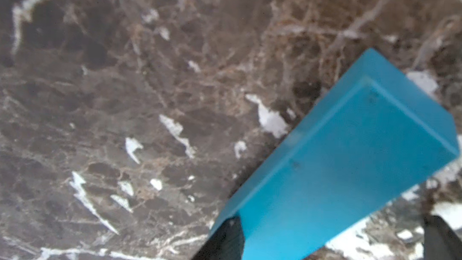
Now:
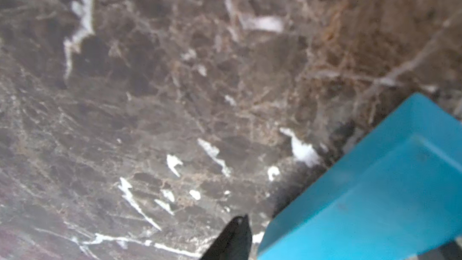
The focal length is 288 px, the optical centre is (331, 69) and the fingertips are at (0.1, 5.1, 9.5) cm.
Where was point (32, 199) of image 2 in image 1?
out of view
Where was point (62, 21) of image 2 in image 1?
out of view
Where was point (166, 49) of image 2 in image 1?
[127, 11]
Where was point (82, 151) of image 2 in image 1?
[29, 142]
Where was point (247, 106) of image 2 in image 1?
[212, 72]
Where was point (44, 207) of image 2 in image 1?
out of view
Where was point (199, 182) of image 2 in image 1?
[161, 168]
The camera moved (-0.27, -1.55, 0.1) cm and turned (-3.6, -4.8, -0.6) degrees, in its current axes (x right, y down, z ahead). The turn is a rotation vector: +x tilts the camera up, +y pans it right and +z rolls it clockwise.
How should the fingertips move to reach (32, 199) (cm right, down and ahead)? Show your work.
Match in image 1: out of view, so can't triangulate
Depth: about 18.9 cm
Right of the camera: about -19.7 cm
Down from the camera: about 8.0 cm
Offset = (right, down, depth) - fingertips = (-19.7, 8.0, 18.9) - (0.1, 5.1, 9.5) = (-19.8, 2.9, 9.4) cm
Between the fingers? no
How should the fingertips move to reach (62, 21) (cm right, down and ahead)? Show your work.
Match in image 1: out of view, so can't triangulate
Depth: about 8.8 cm
Right of the camera = (x - centre x) * depth / focal length = (62 - 331) * 8.8 / 288 = -8.2 cm
Down from the camera = (y - centre y) * depth / focal length = (21 - 69) * 8.8 / 288 = -1.5 cm
Offset = (right, down, depth) - fingertips = (-8.2, -1.5, 8.8) - (0.1, 5.1, 9.5) = (-8.3, -6.6, -0.7) cm
Between the fingers? no
